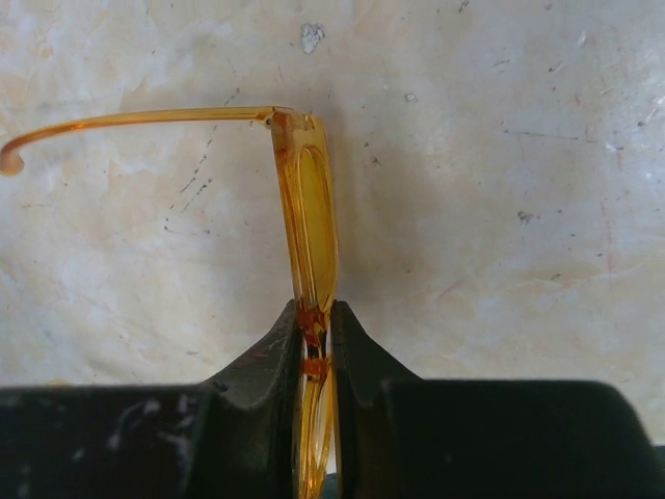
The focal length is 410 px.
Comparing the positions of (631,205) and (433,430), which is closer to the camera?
(433,430)

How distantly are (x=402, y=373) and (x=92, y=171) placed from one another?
0.167 m

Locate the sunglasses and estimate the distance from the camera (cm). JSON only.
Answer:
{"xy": [310, 209], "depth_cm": 12.6}

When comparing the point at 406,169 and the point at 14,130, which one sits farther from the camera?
the point at 14,130

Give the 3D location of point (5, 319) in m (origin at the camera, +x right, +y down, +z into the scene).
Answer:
(-0.187, 0.038, 0.231)

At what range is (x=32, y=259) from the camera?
0.209m

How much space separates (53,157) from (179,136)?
7.3cm

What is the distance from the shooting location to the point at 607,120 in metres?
0.112

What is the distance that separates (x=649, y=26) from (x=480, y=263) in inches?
3.01

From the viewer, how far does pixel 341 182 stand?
0.143 m

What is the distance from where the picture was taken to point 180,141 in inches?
6.34

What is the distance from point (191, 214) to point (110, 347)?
3.66 inches

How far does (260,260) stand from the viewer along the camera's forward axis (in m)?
0.163

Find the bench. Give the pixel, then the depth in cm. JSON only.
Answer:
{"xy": [499, 156], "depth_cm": 12.4}

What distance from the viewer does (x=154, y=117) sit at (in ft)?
0.532

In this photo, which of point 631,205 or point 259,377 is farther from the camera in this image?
point 631,205

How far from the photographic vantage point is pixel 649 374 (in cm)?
12.6

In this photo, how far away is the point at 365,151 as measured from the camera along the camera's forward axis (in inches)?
5.41

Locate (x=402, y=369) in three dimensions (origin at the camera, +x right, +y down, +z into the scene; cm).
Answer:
(1.5, 2.5, 8.6)
